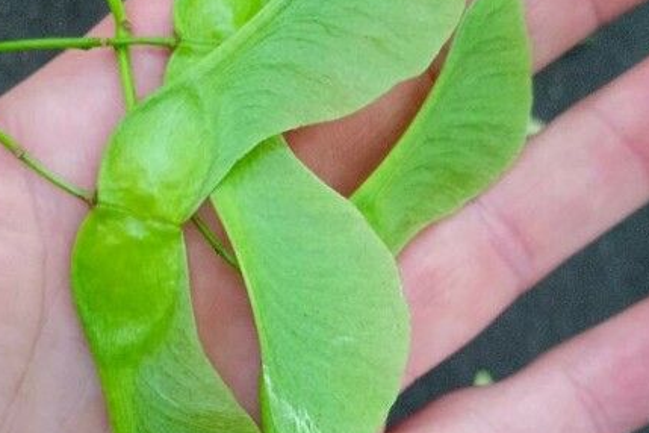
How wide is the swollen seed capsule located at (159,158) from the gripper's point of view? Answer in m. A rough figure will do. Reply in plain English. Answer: It's about 0.01 meters across.
